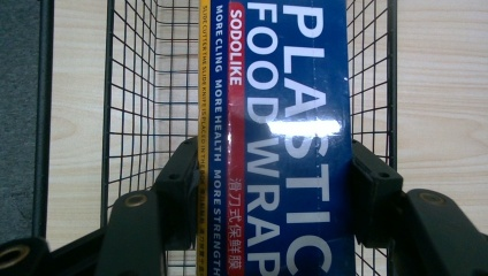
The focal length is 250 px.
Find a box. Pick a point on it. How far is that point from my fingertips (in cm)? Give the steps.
Where the fingertips would meet: pixel (265, 154), depth ≈ 11.4 cm
Box: pixel (275, 231), depth ≈ 6.6 cm
Forward = object depth − fingertip depth = 6.6 − 11.4 = -4.8 cm
Right of the fingertips ≈ -0.1 cm
Down from the fingertips ≈ 1.7 cm
Distance = √(forward² + right² + down²) = √((-4.8)² + (-0.1)² + 1.7²) = 5.1 cm
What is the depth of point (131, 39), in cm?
20.4
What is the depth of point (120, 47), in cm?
20.5
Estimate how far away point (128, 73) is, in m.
0.202
